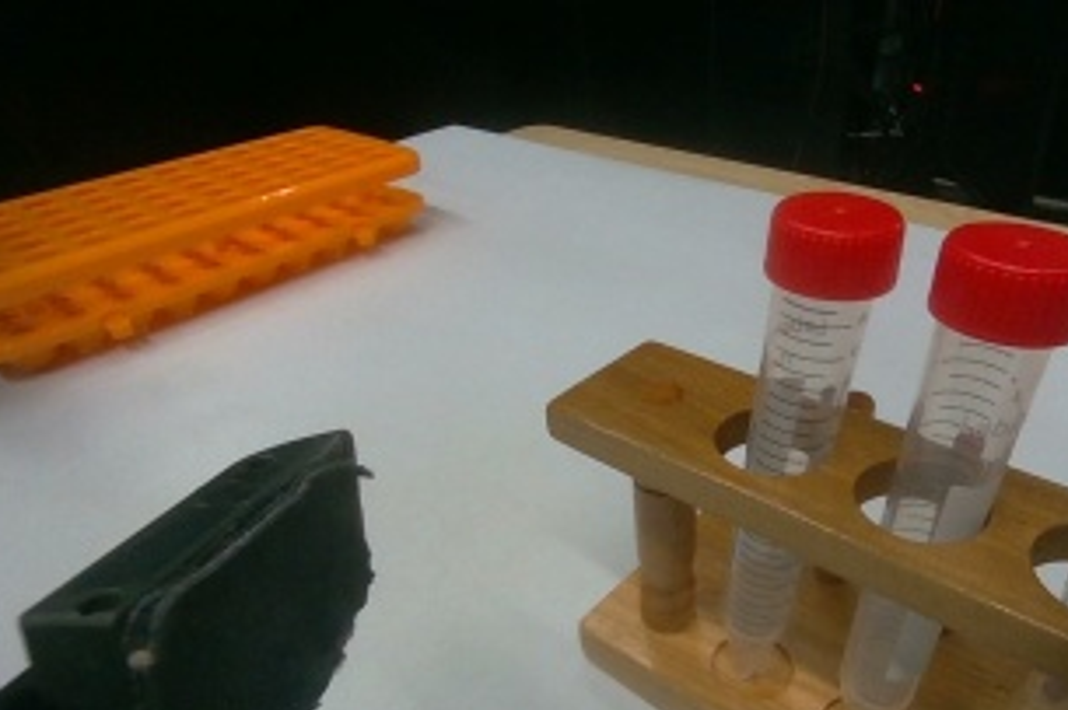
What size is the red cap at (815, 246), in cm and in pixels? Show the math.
True size ≈ 2.0 cm
Edges: (768, 246), (901, 246)
Size in the image = 901 - 768 = 133 px
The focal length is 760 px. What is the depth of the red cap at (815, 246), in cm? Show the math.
Distance from the camera = focal length · true size / size in the image = 760 · 2.0 / 133 = 11.4 cm
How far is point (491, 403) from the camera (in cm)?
31.5
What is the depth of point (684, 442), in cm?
14.6
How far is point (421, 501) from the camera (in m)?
0.266
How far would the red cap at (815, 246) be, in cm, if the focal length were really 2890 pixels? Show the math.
Distance from the camera = focal length · true size / size in the image = 2890 · 2.0 / 133 = 43.5 cm
